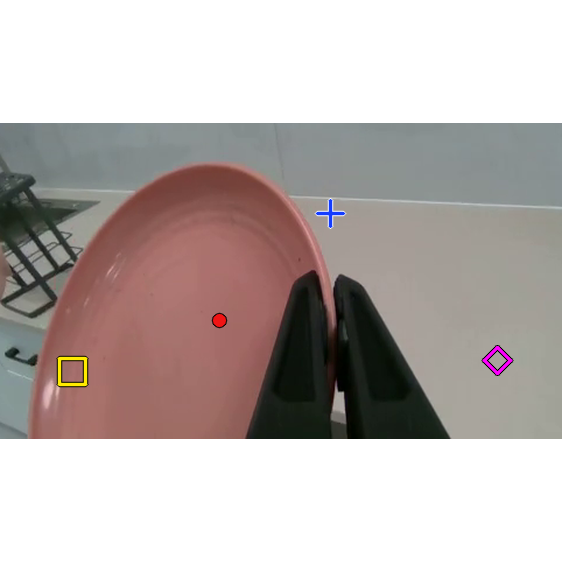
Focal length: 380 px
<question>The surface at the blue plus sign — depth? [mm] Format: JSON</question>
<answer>{"result_mm": 847}</answer>
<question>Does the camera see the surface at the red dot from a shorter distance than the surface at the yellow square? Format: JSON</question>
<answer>{"result": true}</answer>
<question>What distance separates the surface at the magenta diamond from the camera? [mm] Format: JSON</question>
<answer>{"result_mm": 436}</answer>
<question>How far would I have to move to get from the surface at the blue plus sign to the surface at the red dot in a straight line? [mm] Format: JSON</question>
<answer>{"result_mm": 725}</answer>
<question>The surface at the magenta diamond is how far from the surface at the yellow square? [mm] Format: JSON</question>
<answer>{"result_mm": 441}</answer>
